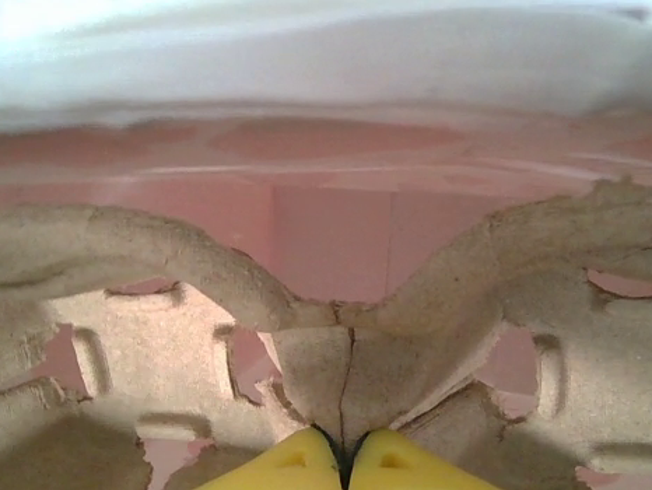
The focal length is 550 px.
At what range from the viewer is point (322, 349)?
0.090 metres

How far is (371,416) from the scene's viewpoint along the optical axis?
9.1 cm

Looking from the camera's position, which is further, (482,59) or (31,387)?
(482,59)

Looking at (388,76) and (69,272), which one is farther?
(388,76)

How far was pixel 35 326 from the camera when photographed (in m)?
0.116

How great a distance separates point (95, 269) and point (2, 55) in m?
0.350

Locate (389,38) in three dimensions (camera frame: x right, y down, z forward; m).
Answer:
(0.034, -0.111, 0.295)

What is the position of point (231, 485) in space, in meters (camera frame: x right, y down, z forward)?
(-0.013, 0.032, 0.073)

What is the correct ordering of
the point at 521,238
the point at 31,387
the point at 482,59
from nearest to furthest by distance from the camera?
the point at 521,238, the point at 31,387, the point at 482,59

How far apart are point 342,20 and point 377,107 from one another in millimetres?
52

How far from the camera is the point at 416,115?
12.64 inches

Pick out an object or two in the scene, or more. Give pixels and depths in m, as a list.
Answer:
- pulp cup carrier (65, 279): 0.099 m

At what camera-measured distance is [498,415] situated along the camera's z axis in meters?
0.109

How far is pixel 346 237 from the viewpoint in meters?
0.321

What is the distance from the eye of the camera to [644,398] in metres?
0.103

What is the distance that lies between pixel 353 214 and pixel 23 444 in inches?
8.75

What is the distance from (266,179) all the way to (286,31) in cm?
8.6

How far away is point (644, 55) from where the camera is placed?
26.3cm
